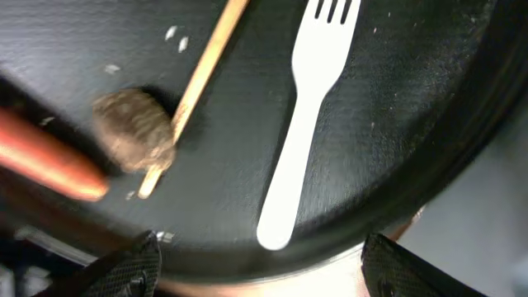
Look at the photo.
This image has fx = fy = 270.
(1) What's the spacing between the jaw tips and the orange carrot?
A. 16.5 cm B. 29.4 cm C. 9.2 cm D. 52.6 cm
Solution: A
